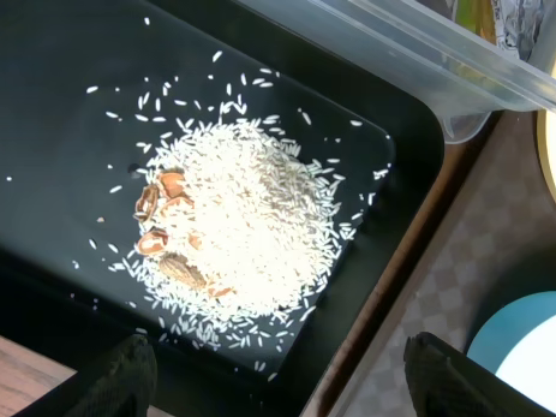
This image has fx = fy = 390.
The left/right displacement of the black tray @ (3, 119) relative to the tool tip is 14.7 cm left.
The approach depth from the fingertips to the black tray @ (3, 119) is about 13.9 cm.
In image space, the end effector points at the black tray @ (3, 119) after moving up.
